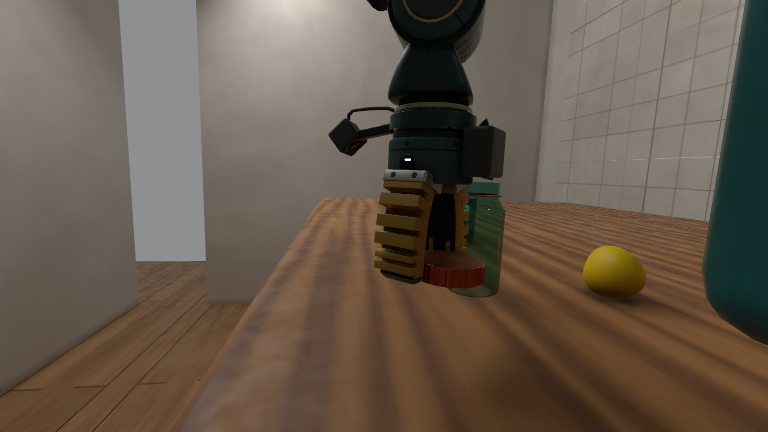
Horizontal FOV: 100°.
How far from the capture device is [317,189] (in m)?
2.417

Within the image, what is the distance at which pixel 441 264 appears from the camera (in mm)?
248

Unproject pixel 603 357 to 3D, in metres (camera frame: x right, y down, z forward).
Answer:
(0.181, 0.117, 0.270)

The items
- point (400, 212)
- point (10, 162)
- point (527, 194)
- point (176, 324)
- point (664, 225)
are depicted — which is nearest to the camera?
point (400, 212)

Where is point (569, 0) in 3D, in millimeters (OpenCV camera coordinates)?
(1307, -1518, 2298)

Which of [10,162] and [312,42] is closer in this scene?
[10,162]

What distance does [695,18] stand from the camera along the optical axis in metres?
1.400

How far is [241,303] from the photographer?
8.046 feet

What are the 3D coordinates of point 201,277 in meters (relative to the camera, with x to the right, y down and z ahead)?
(-1.679, 0.566, 3.001)

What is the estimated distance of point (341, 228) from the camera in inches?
33.20

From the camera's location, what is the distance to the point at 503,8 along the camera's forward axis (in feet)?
7.961

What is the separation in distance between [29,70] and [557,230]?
7.745 ft

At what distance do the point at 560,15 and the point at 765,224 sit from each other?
2966 millimetres

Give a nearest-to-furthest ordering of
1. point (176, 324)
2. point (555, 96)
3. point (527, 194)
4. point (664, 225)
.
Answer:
point (664, 225) → point (176, 324) → point (555, 96) → point (527, 194)

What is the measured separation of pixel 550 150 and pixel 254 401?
271.5 cm

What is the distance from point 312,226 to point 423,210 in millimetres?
661

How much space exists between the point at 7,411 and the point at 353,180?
2014 mm

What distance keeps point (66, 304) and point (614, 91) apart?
10.552 feet

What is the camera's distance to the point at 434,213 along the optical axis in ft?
0.973

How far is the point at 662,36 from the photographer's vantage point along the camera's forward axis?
1.543 metres

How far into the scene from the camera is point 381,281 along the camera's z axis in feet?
1.445

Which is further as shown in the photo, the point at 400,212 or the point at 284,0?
the point at 284,0
